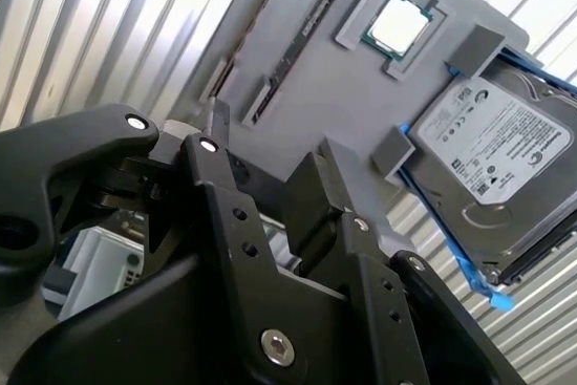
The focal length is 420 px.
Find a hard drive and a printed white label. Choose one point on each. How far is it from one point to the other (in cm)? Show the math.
Hard drive: at (494, 165), depth ≈ 24.8 cm
Printed white label: at (494, 142), depth ≈ 25.5 cm
Offset across the image ≈ 1.5 cm
Depth offset = 25.5 − 24.8 = 0.7 cm
Straight-line distance = √(offset across the image² + depth offset²) = √(1.5² + 0.7²) = 1.7 cm
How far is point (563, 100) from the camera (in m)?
0.226
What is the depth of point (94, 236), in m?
0.314
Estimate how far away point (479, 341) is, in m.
0.093
